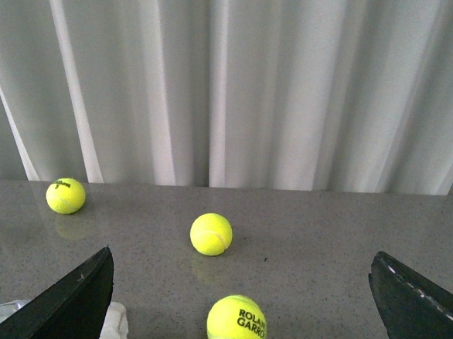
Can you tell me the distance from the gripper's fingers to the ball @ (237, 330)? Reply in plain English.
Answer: The ball @ (237, 330) sits 10.4 inches from the gripper's fingertips.
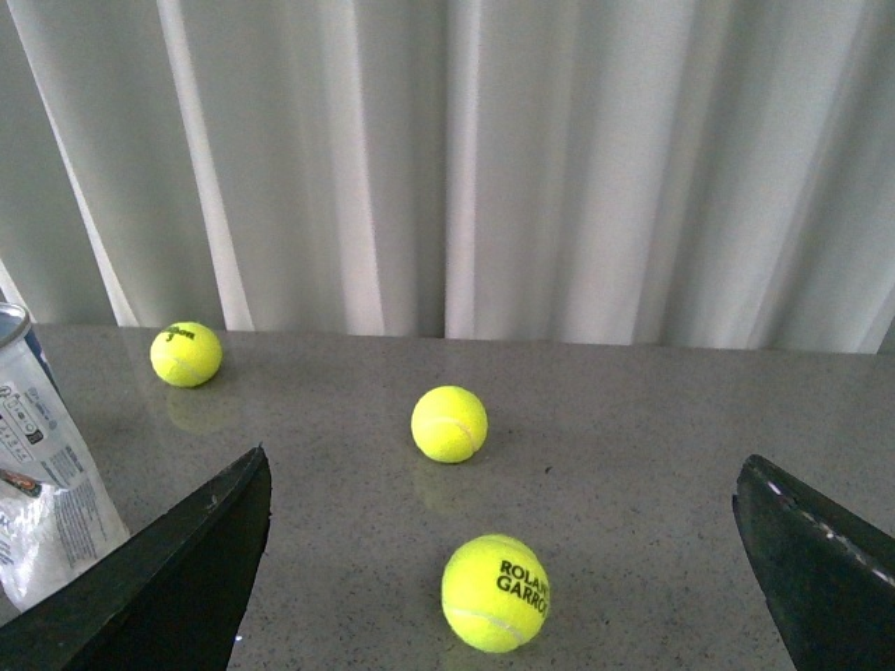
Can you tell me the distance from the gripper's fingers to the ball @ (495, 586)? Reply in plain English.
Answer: The ball @ (495, 586) sits 10.4 inches from the gripper's fingertips.
